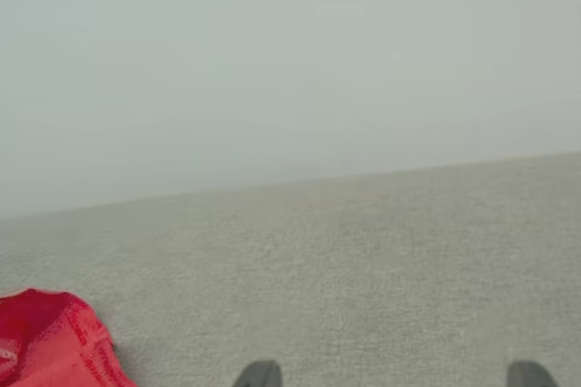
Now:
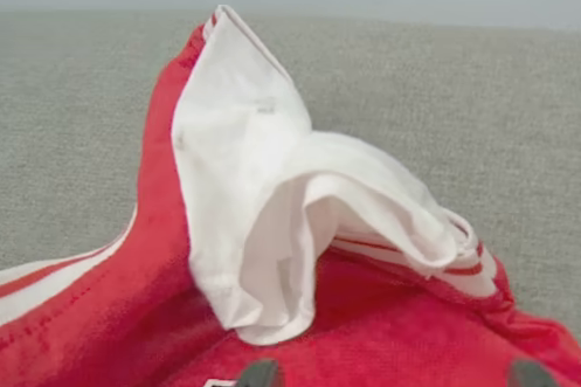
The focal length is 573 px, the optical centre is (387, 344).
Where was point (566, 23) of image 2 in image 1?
[485, 158]
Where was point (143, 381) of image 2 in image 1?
hidden
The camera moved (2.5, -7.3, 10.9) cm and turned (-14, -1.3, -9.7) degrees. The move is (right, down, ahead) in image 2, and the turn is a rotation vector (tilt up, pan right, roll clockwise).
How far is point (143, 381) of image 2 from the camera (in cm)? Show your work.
In image 1: hidden, so can't triangulate
Depth by eye ≈ 17.5 cm
